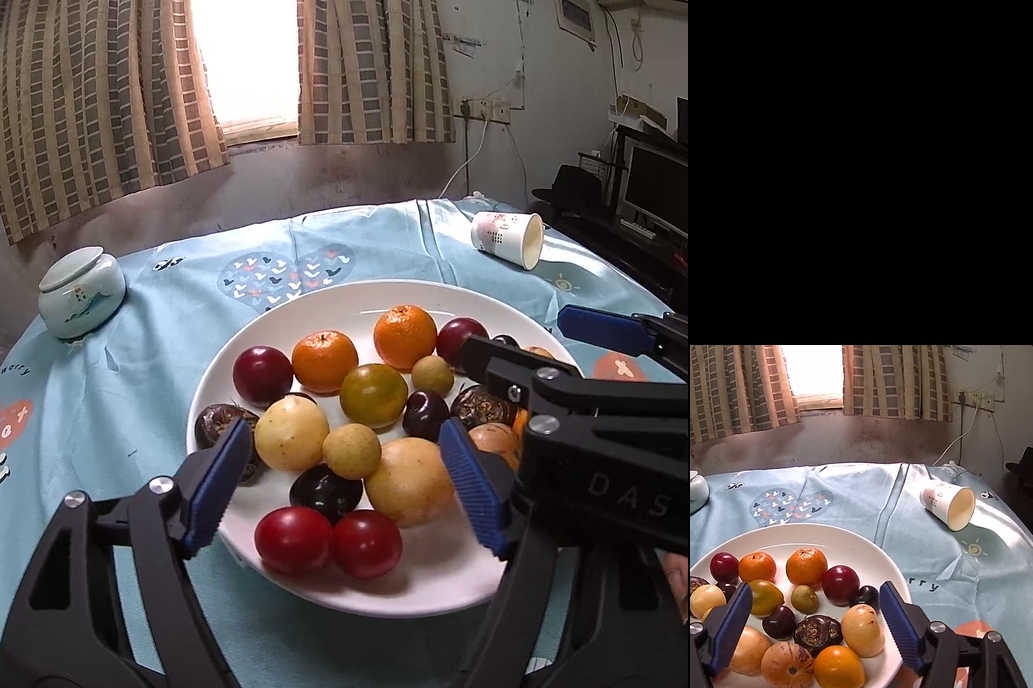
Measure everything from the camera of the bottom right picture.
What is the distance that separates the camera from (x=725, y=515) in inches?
14.20

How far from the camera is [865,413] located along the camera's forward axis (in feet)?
2.682

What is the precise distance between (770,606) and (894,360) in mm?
853

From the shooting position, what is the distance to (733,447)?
37.02 inches

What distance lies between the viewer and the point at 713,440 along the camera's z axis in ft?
2.977

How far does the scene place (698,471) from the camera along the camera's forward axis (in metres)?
0.988

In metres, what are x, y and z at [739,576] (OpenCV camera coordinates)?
(-0.138, 0.069, 0.209)

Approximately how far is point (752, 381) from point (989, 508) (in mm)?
979

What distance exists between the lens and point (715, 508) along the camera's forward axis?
0.374 m

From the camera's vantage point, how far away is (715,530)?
1.036ft

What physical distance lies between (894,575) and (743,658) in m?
0.163

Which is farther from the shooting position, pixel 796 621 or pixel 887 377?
pixel 887 377

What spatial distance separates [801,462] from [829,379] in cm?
44.8

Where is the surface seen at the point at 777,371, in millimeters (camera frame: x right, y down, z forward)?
(-325, -646, 719)

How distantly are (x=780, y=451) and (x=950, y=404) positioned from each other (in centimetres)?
84.2

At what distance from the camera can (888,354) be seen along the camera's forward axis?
24.94 inches

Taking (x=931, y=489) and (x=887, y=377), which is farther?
(x=887, y=377)

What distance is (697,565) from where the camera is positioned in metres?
0.203

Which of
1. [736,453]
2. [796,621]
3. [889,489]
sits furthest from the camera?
[736,453]

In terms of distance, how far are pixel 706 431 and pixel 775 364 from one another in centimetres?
52.6

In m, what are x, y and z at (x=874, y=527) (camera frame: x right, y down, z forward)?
(0.019, 0.017, 0.319)

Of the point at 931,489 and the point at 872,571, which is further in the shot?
the point at 931,489

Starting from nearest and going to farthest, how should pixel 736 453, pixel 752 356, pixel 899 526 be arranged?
pixel 899 526 → pixel 752 356 → pixel 736 453
